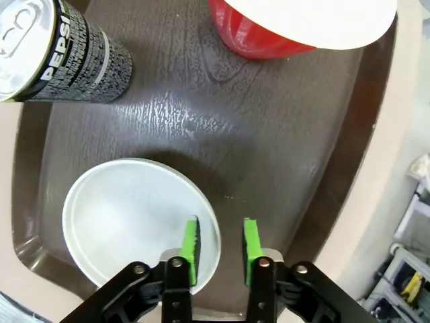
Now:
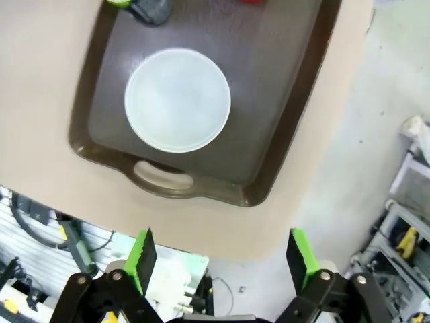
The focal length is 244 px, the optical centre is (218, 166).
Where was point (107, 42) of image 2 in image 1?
[47, 120]
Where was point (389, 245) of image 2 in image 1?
[394, 291]
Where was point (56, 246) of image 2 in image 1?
[34, 313]
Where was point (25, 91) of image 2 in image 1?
out of view
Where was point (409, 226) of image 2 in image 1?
[415, 271]
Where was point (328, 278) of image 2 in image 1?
on the gripper
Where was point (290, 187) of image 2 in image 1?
hidden
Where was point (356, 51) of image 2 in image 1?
[400, 129]
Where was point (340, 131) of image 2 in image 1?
hidden
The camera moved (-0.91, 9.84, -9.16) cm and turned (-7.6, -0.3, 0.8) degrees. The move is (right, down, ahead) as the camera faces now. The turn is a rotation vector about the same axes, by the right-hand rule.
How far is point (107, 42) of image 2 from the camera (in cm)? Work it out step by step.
Same point in image 1: (47, 120)
Lens distortion: too large to triangulate
Estimated depth ≈ 26.3 cm
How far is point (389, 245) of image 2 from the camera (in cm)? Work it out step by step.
Same point in image 1: (394, 291)
Lens distortion: too large to triangulate
Estimated depth ≈ 131.7 cm
